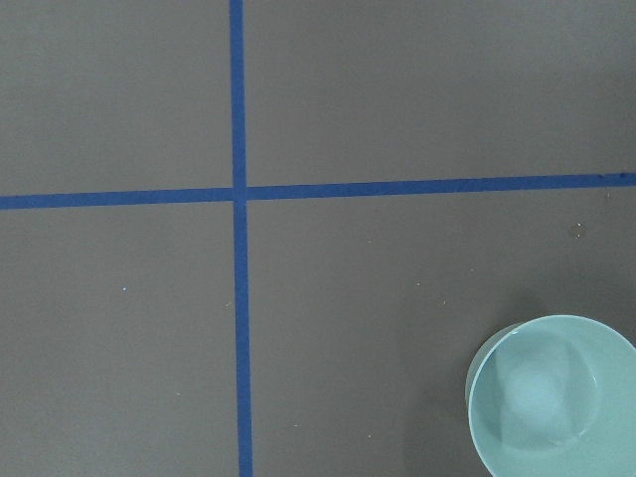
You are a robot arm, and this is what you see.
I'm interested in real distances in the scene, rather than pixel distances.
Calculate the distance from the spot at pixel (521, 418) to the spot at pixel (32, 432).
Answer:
14.2in
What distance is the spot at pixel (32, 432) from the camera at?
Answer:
13.4in
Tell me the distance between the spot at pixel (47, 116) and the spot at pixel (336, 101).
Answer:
8.5in
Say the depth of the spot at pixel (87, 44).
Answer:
13.6in
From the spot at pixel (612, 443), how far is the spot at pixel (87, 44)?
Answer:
18.8in
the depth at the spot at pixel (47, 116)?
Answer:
13.6in
